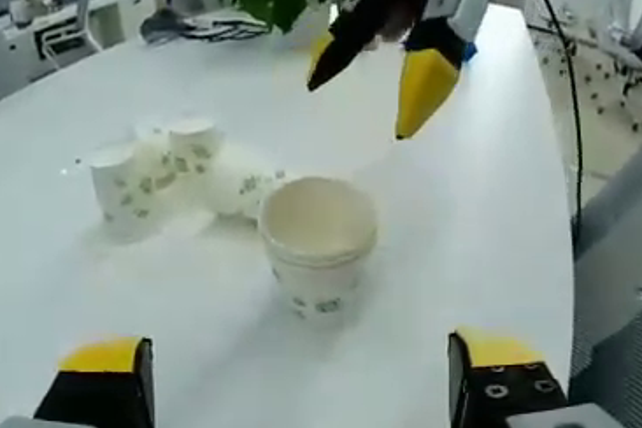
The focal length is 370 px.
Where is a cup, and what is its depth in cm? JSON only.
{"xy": [318, 225], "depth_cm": 23.9}
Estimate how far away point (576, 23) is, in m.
3.471
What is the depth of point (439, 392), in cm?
20.6
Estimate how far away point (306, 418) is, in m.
0.200
